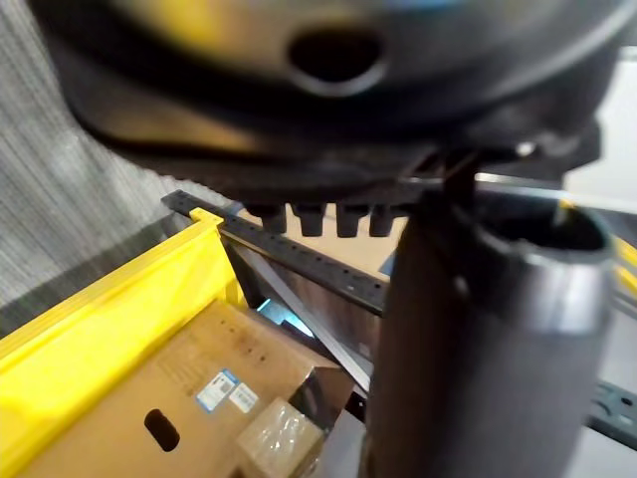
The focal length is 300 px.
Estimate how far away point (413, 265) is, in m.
0.07
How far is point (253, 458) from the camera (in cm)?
34.2
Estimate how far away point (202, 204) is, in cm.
59.1
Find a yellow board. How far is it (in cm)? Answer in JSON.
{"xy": [67, 358], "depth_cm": 43.5}
